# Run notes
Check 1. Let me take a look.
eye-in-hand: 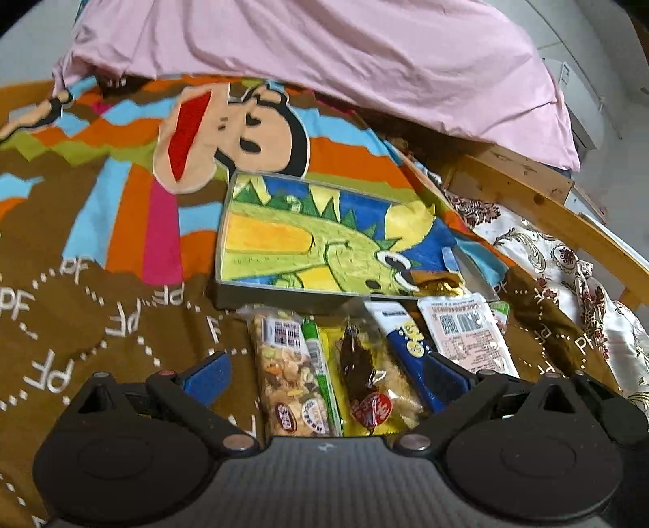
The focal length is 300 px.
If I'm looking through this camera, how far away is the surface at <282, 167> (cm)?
50.0 cm

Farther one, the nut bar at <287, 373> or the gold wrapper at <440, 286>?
The gold wrapper

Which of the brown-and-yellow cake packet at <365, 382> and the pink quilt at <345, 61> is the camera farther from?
The pink quilt

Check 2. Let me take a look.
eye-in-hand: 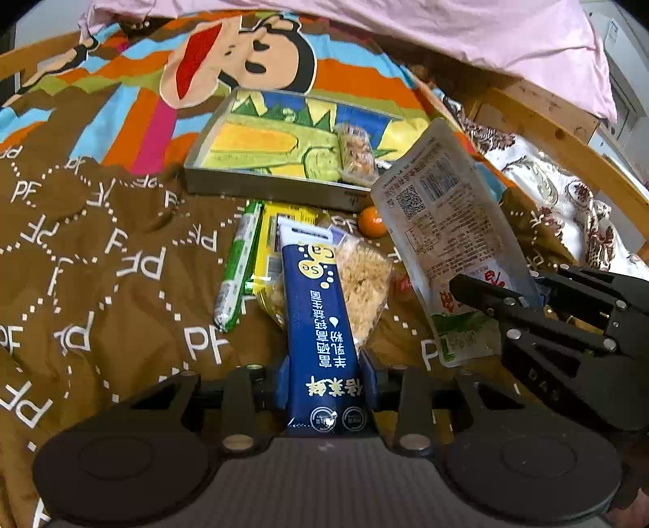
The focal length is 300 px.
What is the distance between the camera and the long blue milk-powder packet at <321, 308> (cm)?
15.8 cm

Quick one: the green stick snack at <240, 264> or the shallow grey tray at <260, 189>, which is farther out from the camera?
The shallow grey tray

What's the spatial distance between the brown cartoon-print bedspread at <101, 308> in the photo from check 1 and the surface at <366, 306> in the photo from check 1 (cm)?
21.7 cm

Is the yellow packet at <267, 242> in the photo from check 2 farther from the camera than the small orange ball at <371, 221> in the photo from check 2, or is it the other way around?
The small orange ball

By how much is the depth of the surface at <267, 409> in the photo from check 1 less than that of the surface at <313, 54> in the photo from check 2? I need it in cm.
33.0 cm

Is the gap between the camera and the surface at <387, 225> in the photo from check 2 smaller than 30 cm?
Yep

